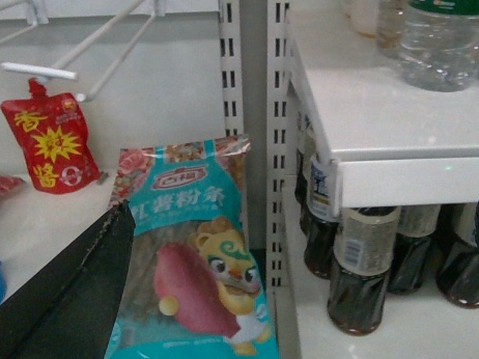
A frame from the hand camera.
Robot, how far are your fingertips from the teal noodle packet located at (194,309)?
32.7 cm
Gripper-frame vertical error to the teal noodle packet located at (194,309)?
27.0 cm down
